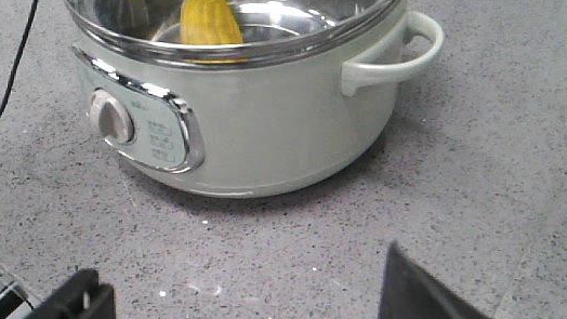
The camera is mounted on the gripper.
Q: how much left or right till im lined up with the corn at column 207, row 23
(Unit: cm)
A: 2.6 centimetres to the left
Q: Lateral offset direction of the pot handle at column 358, row 75 relative to the TCP: left or right?
A: right
Q: In its own camera frame, must the tool tip rise or drop to point straight at the corn at column 207, row 23?
A: up
Q: Approach-axis distance from fingertips to the corn at column 207, row 23, please. (Unit: cm)
A: about 32.1 centimetres
Q: State the up/down offset of the pot handle at column 358, row 75 from the gripper's pointing line in the end effector's frame. (Unit: cm)
A: 0.6 centimetres up
Q: Compute the distance along the gripper's forward axis from the finger tips to the pot handle at column 358, row 75. (Unit: cm)
A: about 21.3 centimetres
